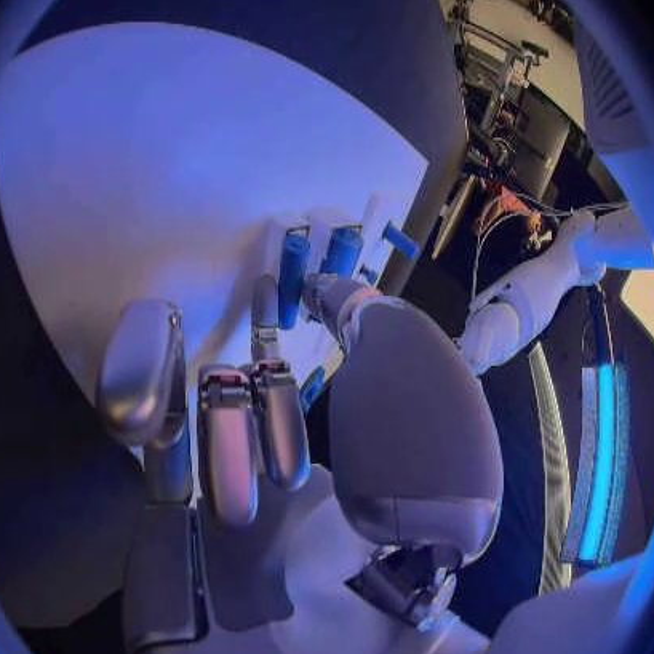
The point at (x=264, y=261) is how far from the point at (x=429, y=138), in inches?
10.6 inches
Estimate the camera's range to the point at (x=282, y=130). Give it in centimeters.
8.7 centimeters
